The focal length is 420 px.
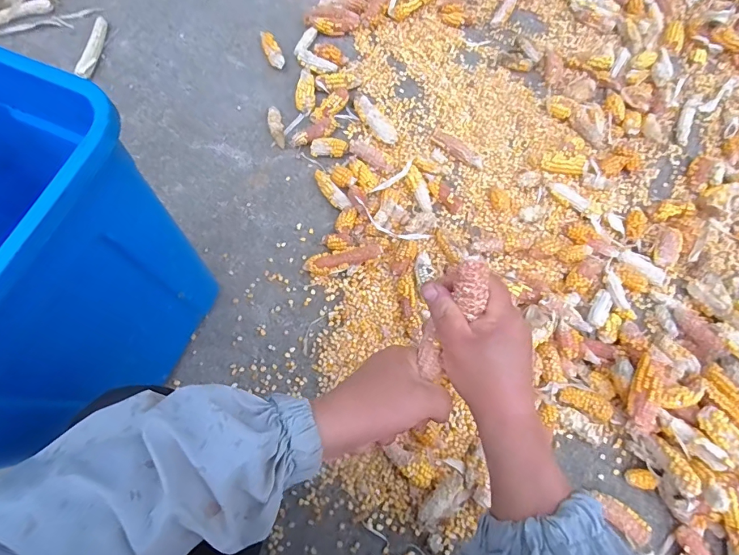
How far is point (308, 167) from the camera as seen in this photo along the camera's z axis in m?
0.867

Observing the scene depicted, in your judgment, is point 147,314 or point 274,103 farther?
point 274,103

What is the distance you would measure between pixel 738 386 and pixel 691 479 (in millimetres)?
186

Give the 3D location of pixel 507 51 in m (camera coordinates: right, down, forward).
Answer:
(0.322, -0.533, 1.002)

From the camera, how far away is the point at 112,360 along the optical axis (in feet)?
1.670

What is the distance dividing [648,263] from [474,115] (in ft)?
1.493

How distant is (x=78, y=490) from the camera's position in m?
0.219

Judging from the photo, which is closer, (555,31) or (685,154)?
(685,154)

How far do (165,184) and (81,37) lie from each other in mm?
495

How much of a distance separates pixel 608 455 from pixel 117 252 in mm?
782

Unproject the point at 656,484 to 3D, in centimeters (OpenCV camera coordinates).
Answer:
(44.6, 32.4, 67.5)

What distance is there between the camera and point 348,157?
0.858 m

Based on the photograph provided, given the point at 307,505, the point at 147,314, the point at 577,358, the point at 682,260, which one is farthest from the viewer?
the point at 682,260

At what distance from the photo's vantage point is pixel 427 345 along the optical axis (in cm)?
34.1

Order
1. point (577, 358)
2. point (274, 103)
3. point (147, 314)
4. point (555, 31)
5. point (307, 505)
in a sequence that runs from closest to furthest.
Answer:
point (147, 314)
point (307, 505)
point (577, 358)
point (274, 103)
point (555, 31)

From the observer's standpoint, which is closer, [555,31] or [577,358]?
[577,358]

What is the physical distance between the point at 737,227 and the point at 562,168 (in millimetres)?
364

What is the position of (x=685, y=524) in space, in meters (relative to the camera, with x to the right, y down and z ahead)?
(0.477, 0.375, 0.658)

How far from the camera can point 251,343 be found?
28.67 inches

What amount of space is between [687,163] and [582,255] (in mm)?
368

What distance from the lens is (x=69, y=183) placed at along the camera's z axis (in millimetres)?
317

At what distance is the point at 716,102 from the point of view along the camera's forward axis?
99.1cm

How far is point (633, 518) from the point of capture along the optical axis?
0.651 metres
